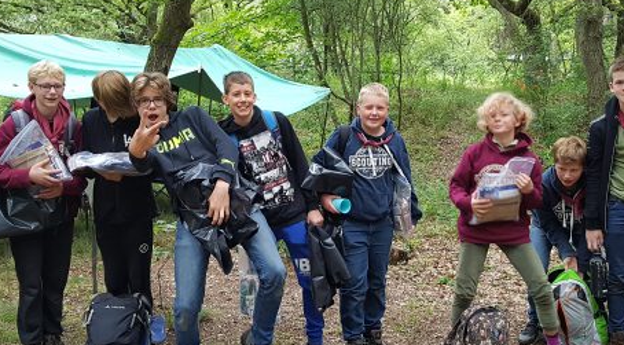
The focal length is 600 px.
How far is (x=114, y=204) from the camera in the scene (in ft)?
10.1

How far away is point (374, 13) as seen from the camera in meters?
9.59

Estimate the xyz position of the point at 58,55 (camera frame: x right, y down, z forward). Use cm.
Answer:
(-309, -142, 721)

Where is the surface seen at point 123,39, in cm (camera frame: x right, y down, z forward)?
(-376, -266, 1181)

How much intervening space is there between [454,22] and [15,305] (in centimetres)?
2105

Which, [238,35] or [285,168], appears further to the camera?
[238,35]

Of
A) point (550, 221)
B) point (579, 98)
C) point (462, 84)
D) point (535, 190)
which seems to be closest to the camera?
point (535, 190)

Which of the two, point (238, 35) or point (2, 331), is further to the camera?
point (238, 35)

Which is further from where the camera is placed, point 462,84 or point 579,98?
point 462,84

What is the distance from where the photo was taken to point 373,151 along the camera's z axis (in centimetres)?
328

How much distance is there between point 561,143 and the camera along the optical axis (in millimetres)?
3508

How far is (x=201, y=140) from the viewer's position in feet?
9.81

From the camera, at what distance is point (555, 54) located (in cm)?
1031

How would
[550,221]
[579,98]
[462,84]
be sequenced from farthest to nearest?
[462,84] > [579,98] > [550,221]

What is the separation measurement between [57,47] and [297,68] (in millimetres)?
4067

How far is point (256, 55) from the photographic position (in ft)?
35.8

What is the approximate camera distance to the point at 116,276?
322cm

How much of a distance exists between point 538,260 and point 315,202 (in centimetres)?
123

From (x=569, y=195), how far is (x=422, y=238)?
3.53 m

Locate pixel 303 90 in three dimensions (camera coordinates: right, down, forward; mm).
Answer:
(-127, -1171, 8472)

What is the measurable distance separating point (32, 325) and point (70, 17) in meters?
8.56

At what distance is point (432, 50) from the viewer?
50.1 feet

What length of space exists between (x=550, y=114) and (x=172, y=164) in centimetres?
825
